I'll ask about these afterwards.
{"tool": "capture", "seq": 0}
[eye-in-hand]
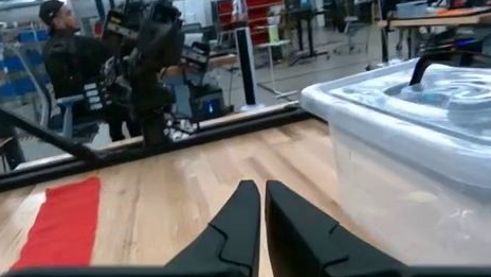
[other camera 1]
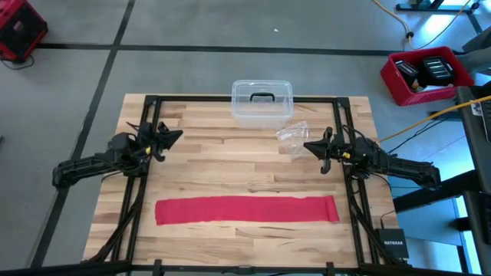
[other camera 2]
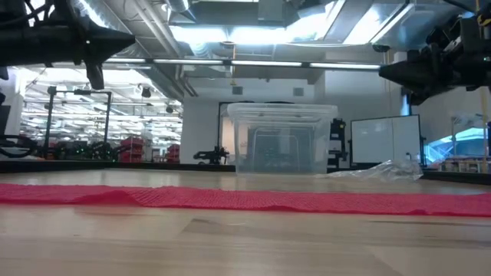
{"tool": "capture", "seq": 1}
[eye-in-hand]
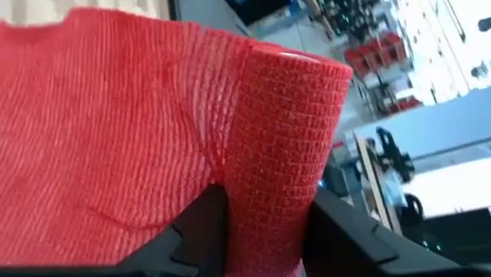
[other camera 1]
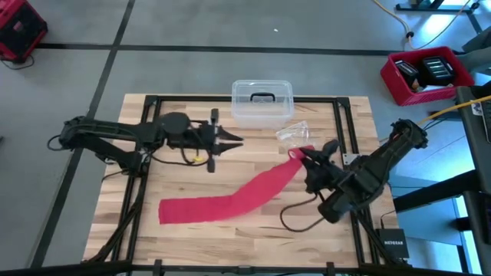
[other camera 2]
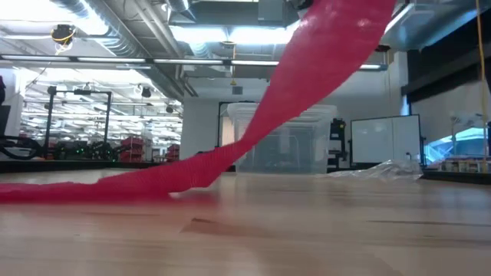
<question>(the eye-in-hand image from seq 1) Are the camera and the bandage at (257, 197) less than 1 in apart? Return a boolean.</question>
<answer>false</answer>
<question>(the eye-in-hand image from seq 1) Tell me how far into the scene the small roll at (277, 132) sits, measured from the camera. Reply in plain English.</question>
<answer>The z-distance from the camera to the small roll at (277, 132) is 3.2 in.</answer>
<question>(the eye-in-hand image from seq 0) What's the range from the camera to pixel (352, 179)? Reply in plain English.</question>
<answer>The camera depth at pixel (352, 179) is 15.1 in.</answer>
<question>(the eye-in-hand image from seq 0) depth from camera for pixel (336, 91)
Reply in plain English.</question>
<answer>The range from the camera to pixel (336, 91) is 14.2 in.</answer>
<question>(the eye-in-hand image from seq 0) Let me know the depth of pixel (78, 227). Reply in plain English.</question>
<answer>The photo places pixel (78, 227) at a depth of 19.3 in.</answer>
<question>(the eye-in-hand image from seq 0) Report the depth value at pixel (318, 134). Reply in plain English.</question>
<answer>The distance from the camera to pixel (318, 134) is 27.6 in.</answer>
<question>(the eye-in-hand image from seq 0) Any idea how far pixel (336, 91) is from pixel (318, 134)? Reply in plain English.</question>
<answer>Measured point to point, pixel (336, 91) and pixel (318, 134) are 13.7 in apart.</answer>
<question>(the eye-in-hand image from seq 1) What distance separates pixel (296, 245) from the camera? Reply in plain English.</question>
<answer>Relative to the camera, pixel (296, 245) sits at a depth of 3.5 in.</answer>
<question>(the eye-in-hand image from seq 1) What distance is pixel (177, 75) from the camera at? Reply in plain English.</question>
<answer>Relative to the camera, pixel (177, 75) sits at a depth of 5.1 in.</answer>
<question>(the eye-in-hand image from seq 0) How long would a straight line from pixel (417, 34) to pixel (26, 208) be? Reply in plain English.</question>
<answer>The real-world distance between pixel (417, 34) and pixel (26, 208) is approximately 146.2 in.</answer>
